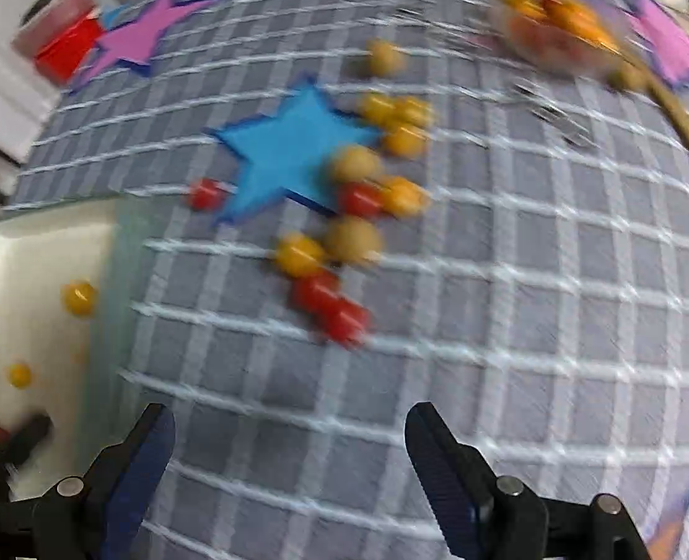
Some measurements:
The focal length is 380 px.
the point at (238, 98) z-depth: 10.5 inches
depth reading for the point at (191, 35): 12.7 inches
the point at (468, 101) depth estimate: 9.0 inches
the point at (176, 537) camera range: 6.5 inches
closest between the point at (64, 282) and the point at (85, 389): The point at (85, 389)
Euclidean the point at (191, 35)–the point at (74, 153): 6.9 inches
